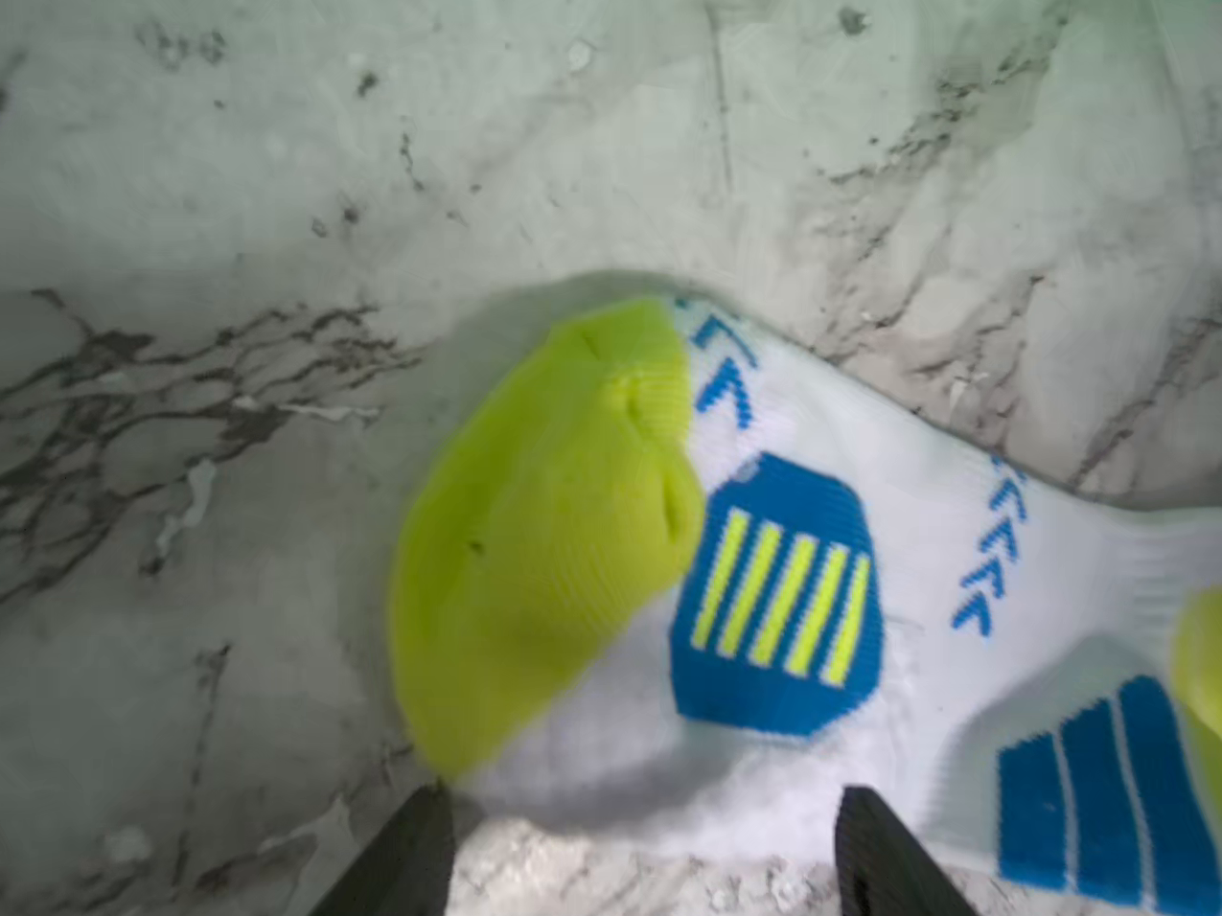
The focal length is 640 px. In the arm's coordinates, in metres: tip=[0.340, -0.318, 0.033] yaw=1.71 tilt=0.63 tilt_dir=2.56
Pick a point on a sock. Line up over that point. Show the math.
Sock: at (737, 598)
Where the gripper would land: (631, 817)
Gap right in the picture ≈ 0.018 m
Gap up in the picture ≈ 0.029 m
Picture right, in the arm's axes = (cos(yaw), sin(yaw)) = (cos(1.71), sin(1.71)) = (-0.139, 0.990)
Picture up, in the arm's axes = (-sin(yaw), cos(yaw)) = (-0.990, -0.139)
Move = gap right × picture right + gap up × picture up = 0.018 × (-0.139, 0.990) + 0.029 × (-0.990, -0.139) = (-0.031, 0.014) m
New position = tip + move = (0.340, -0.318) + (-0.031, 0.014) = (0.309, -0.304) m
Distance to move = √((-0.031)² + 0.014²) = 0.034 m
Lined up before moving (within 0.02 m)? 0.034 ≥ 0.02, so no
